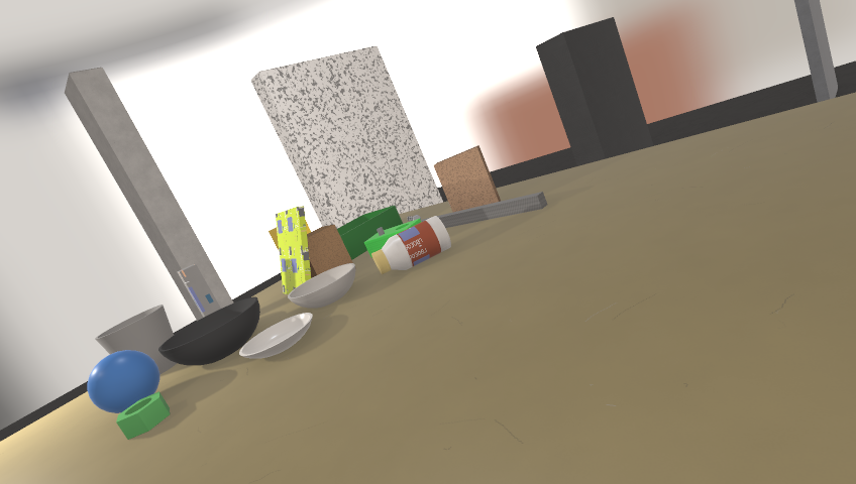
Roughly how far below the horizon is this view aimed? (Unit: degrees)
12°.
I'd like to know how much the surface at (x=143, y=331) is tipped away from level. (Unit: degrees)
81°.
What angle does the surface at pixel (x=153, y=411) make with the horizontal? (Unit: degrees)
90°.
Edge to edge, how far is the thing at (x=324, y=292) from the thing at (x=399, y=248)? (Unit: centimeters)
2.7 cm.
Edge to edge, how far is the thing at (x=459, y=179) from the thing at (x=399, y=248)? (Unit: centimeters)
12.6 cm.
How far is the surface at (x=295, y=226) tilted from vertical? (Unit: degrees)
22°.
